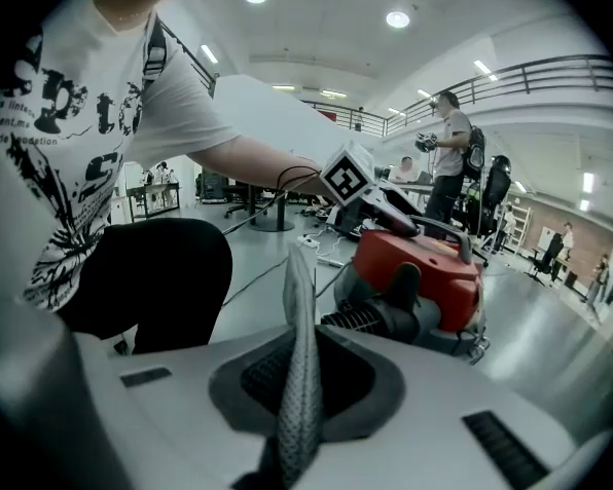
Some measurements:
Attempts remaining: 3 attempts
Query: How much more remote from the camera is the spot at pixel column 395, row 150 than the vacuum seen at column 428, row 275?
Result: 4.85 m
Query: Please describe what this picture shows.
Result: A wide-angle view of a large indoor workspace shows a person in a white printed T-shirt reaching towards a red machine with a black hose, while other people stand in the background beneath a railed upper level.
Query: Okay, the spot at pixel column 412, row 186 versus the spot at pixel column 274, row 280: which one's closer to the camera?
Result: the spot at pixel column 274, row 280
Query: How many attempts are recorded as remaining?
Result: 3 attempts
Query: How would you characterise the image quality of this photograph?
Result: The image has strong fisheye distortion, dark corners and a somewhat soft appearance.
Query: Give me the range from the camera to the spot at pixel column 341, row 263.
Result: 1.04 m
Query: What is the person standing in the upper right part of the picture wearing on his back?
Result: He is wearing a dark backpack.
